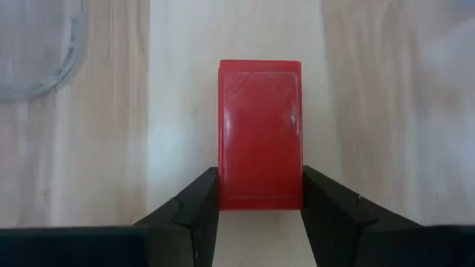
Check the length of the red block.
Approximately 0.060 metres
the red block broader than 0.06 metres
True or false?
False
How far away does the red block sit from the point where this was shot?
Approximately 0.097 metres
